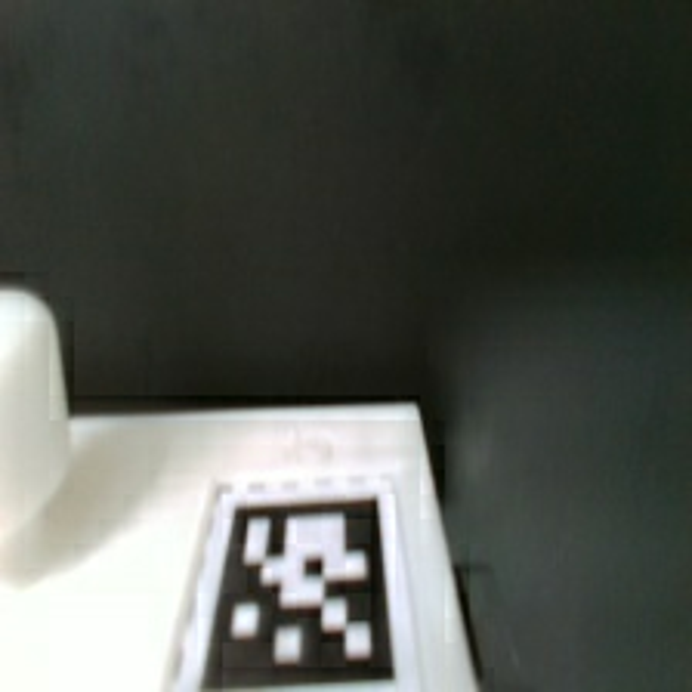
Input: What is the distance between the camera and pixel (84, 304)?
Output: Approximately 8.8 cm.
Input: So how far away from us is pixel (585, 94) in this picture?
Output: The camera is 8.1 cm from pixel (585, 94).
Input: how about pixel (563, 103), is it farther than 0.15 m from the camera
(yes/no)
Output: No.
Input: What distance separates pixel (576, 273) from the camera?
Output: Roughly 8.7 cm.
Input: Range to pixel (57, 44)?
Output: Approximately 7.8 cm.
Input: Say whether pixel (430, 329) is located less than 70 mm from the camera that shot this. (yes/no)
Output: No.
